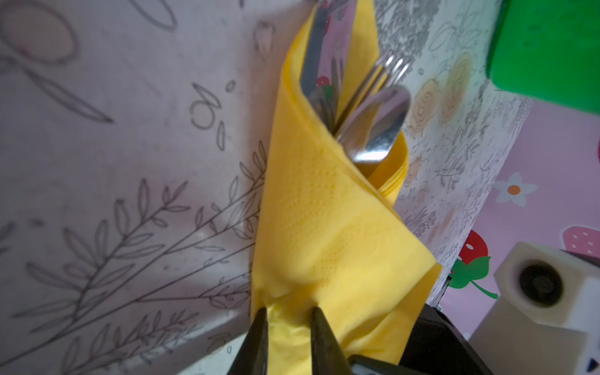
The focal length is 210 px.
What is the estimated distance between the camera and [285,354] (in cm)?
9.7

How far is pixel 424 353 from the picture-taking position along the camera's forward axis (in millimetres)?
148

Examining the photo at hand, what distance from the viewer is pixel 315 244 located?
0.08m

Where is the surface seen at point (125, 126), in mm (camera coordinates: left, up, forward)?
(36, 12, 43)

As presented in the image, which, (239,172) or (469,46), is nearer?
(239,172)

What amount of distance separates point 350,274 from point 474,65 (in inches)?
6.22

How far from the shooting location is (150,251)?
54 millimetres

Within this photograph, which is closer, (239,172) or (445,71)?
(239,172)

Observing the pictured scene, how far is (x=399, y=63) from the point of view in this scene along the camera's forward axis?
0.309 ft

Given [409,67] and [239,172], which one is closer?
[239,172]

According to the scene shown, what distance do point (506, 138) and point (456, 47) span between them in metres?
0.30

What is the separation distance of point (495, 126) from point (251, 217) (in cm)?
31.4

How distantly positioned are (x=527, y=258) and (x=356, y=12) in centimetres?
15.0

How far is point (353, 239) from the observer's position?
8.4 cm

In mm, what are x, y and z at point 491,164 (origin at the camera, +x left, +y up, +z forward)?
(-285, 31, 332)

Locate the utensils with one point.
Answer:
(374,123)

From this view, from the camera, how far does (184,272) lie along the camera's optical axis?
2.45 inches

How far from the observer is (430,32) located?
104 mm
